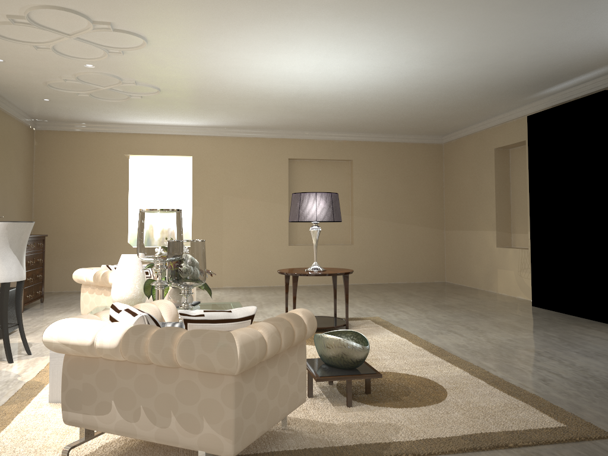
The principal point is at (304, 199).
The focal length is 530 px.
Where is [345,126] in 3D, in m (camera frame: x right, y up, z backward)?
(0.62, 1.08, -7.76)

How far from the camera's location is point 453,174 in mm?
8240

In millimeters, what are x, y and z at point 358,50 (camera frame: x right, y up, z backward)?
(461, 1251, -4412)

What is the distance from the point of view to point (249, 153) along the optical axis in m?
7.95

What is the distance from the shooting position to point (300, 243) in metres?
8.19

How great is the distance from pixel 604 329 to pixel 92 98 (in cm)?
573

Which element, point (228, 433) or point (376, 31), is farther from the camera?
point (376, 31)

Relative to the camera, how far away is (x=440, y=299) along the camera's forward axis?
6.43 m

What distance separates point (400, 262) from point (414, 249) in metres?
0.31

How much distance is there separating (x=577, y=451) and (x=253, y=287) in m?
6.04

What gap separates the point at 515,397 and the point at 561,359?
104 centimetres

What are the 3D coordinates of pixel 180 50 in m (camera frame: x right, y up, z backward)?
(-1.03, 1.25, -4.41)

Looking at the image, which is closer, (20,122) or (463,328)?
(463,328)

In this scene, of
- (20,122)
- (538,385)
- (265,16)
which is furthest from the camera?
(20,122)

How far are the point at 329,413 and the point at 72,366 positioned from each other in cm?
118

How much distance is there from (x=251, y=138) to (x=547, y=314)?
4699 millimetres

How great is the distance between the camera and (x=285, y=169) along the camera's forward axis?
805cm

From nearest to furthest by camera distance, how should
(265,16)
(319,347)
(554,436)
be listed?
(554,436), (319,347), (265,16)

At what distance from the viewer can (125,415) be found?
1.84 metres

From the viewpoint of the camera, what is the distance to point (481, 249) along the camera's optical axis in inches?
292

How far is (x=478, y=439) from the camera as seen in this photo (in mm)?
2167

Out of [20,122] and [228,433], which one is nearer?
[228,433]

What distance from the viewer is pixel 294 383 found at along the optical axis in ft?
6.85
